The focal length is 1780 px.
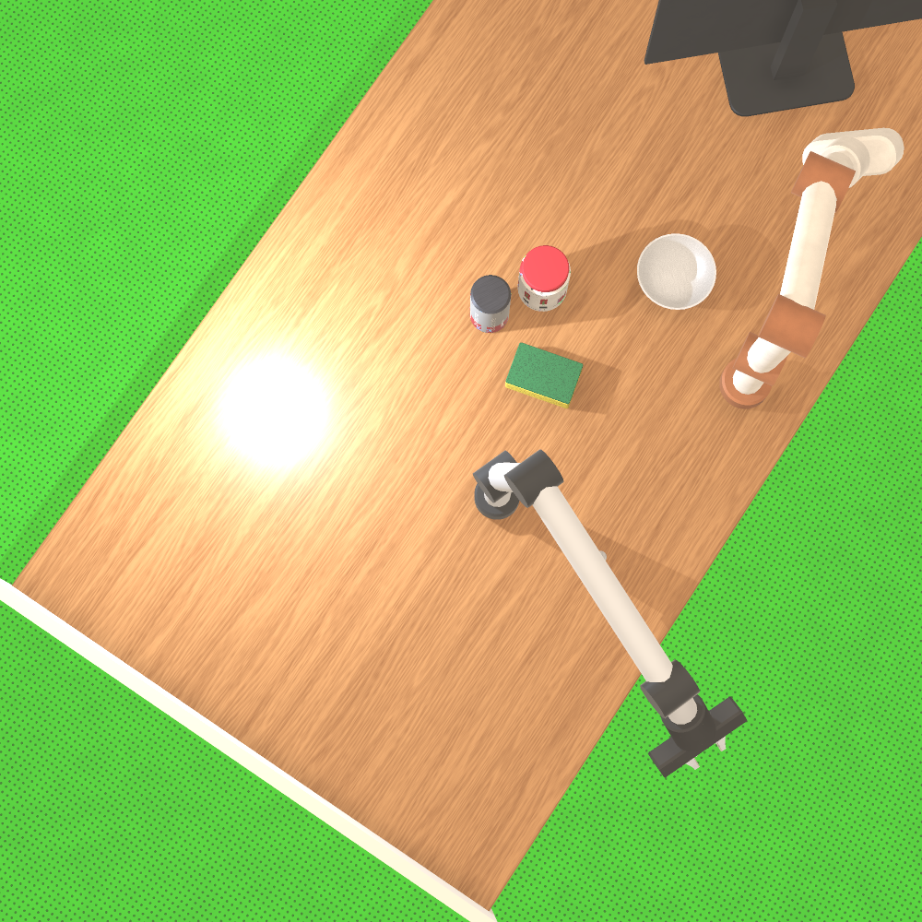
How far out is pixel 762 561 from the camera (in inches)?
152.55

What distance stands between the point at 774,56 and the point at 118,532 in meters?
1.386

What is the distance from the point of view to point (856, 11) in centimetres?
292.5

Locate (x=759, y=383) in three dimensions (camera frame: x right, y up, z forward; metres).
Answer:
(0.481, 0.126, 2.873)

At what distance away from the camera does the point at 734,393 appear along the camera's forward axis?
9.655ft

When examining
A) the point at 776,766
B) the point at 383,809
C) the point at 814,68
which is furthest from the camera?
the point at 776,766

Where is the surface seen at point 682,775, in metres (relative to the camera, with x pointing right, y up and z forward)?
(0.471, -0.669, 3.781)

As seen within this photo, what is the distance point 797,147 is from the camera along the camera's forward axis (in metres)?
3.067

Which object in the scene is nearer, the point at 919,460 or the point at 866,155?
the point at 866,155

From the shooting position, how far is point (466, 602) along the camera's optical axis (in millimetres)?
2907

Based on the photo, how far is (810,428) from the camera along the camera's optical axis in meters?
3.935

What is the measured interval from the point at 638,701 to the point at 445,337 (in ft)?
3.813

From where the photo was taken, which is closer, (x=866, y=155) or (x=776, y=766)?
(x=866, y=155)

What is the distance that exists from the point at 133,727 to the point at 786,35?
1968 mm

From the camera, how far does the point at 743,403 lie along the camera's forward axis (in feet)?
9.651

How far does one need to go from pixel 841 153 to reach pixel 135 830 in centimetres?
210.7

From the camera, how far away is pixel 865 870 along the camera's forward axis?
3743mm

